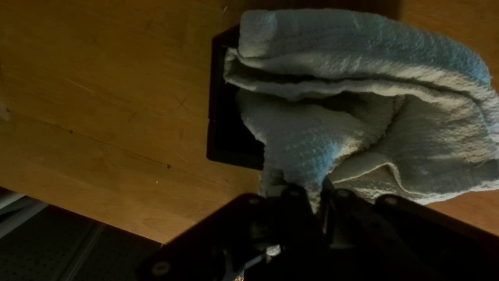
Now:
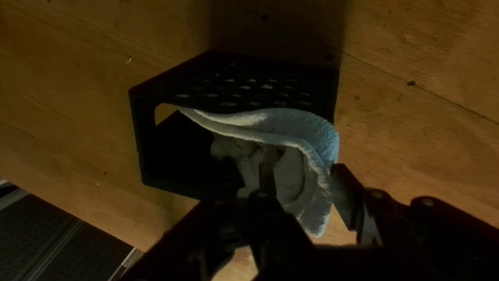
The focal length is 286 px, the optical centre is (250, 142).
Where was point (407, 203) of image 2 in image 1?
out of view
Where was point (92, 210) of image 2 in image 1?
[143, 217]
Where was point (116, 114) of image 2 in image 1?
[195, 86]
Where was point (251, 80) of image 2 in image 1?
out of view
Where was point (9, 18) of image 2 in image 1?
out of view
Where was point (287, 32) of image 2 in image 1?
out of view
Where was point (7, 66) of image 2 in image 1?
[45, 40]
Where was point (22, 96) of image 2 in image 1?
[62, 79]
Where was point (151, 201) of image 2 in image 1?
[228, 194]
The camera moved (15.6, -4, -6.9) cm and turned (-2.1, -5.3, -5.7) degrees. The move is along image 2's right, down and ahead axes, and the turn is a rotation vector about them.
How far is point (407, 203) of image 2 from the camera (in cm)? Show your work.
Same point in image 1: out of view, so can't triangulate
Estimated depth ≈ 31.8 cm
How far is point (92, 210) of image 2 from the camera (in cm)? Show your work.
Same point in image 1: (143, 217)
Lens distortion: small
With the camera's turn undone = (143, 217) rotated by (2.1, 5.3, 5.7) degrees = (167, 195)
Disparity in x = 167 − 92 = 75 px
Pixels from centre = 167 − 250 = -83 px
Depth = (focal length × move right − pixels from centre × move ahead) ÷ disparity = (286 × 15.6 − (-83) × (-6.9)) ÷ 75 = (4461.6 − 572.7) ÷ 75 = 3888.9 ÷ 75 = 51.9 cm
